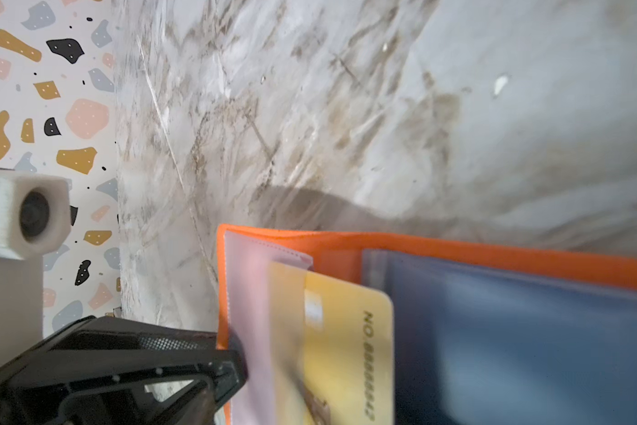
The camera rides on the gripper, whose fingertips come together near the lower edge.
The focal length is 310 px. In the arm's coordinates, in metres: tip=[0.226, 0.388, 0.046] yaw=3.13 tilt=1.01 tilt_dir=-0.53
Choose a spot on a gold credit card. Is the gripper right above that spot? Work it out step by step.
Gold credit card: pixel (331, 317)
Where the gripper would land: (303, 403)
Gap right in the picture ≈ 0.016 m
Gap up in the picture ≈ 0.029 m
Picture right, in the arm's axes = (cos(yaw), sin(yaw)) = (cos(3.13), sin(3.13)) = (-1.000, 0.012)
Picture up, in the arm's axes = (-sin(yaw), cos(yaw)) = (-0.012, -1.000)
Move = gap right * picture right + gap up * picture up = 0.016 * (-1.000, 0.012) + 0.029 * (-0.012, -1.000) = (-0.016, -0.029) m
Target = tip + move = (0.226, 0.388) + (-0.016, -0.029) = (0.210, 0.359) m
Distance to move = sqrt((-0.016)^2 + (-0.029)^2) = 0.033 m
Lined up (within 0.02 m)? 0.033 >= 0.02, so no
